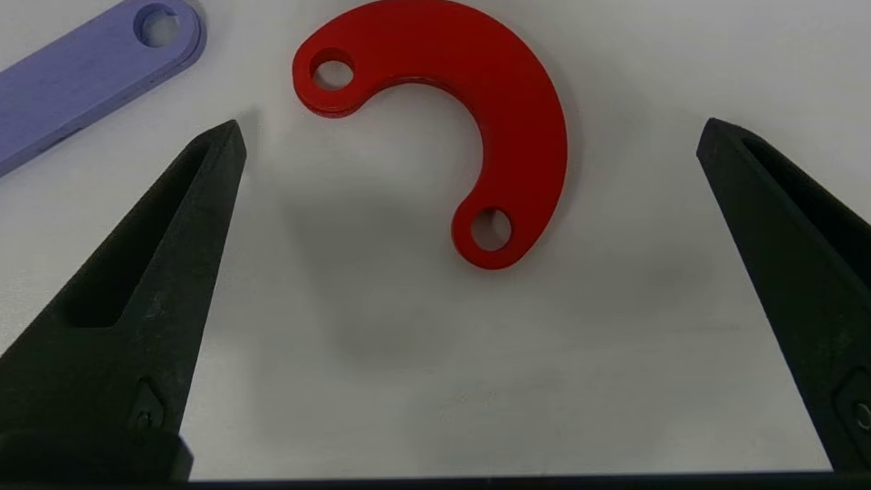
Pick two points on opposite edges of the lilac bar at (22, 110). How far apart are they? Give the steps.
True size ≈ 2.0 cm
Edge pixels: (0, 72), (45, 151)
Apparent size = sqrt((45 - 0)^2 + (151 - 72)^2) = 91 px
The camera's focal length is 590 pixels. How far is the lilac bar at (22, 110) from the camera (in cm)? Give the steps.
Depth = focal length * true size / apparent size = 590 * 2.0 / 91 = 13.0 cm
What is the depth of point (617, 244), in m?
0.139
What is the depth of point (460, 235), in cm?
13.0
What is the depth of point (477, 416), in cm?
13.2
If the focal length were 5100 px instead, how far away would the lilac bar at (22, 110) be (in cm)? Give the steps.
Depth = focal length * true size / apparent size = 5100 * 2.0 / 91 = 112.1 cm
